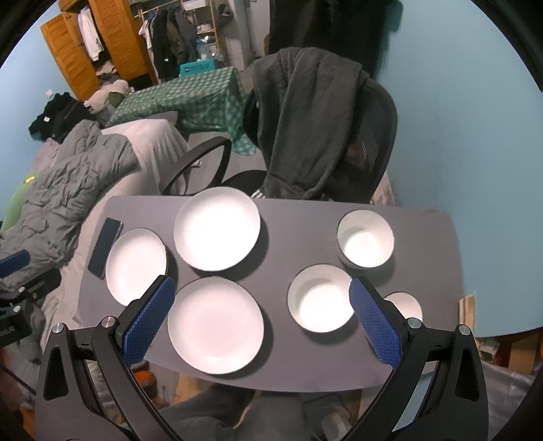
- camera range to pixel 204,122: 55.0in
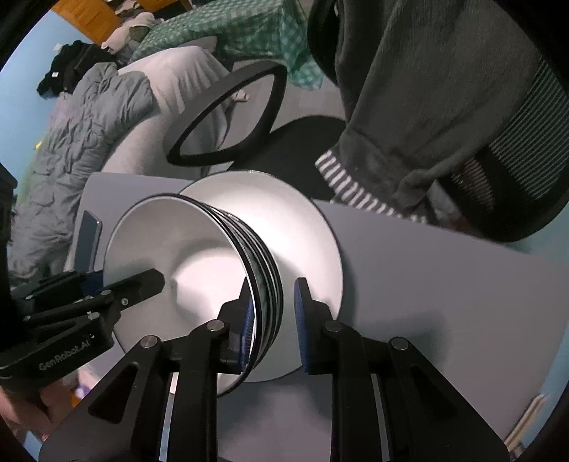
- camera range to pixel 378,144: 13.1in
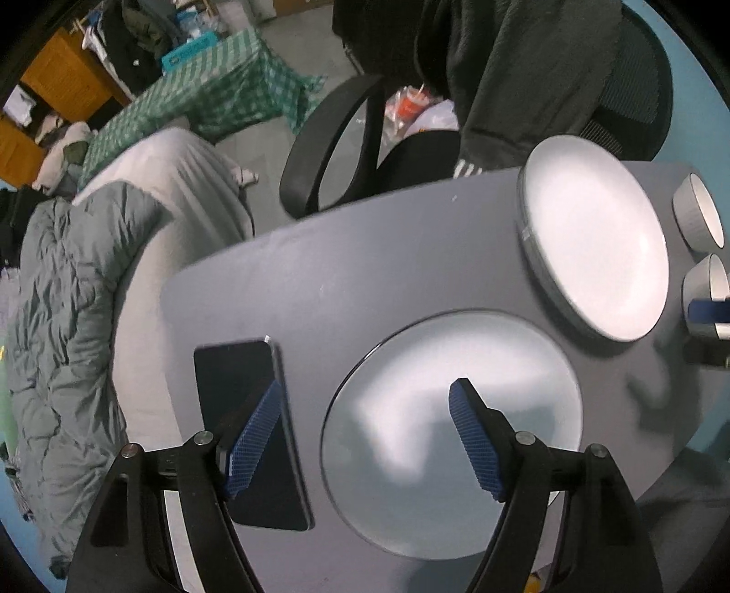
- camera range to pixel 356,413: 5.8in
